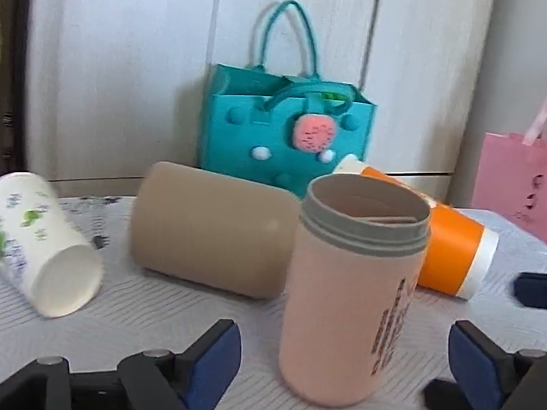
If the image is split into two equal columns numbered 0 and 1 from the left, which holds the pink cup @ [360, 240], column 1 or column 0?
Column 1.
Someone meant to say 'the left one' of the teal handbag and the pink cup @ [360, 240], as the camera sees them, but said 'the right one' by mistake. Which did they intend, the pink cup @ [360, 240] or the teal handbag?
The teal handbag.
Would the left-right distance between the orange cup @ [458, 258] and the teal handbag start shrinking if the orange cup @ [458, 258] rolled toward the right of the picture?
No.
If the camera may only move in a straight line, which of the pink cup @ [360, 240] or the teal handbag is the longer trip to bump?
The teal handbag.
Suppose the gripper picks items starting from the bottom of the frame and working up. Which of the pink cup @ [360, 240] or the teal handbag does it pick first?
The pink cup.
